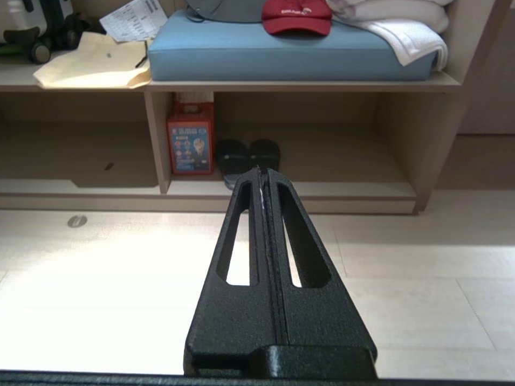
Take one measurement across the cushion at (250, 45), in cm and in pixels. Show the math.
Actual span ≈ 58.5 cm
Edges: (151, 45), (389, 45)
Apparent span = 389 − 151 = 238 px
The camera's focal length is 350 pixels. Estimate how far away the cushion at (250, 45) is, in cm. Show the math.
Distance = focal length × actual span ÷ apparent span = 350 × 58.5 ÷ 238 = 86.0 cm
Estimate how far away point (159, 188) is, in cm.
112.9
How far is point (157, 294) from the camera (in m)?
0.899
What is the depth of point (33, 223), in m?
1.110
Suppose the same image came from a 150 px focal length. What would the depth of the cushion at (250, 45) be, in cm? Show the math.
Distance = focal length × actual span ÷ apparent span = 150 × 58.5 ÷ 238 = 36.9 cm
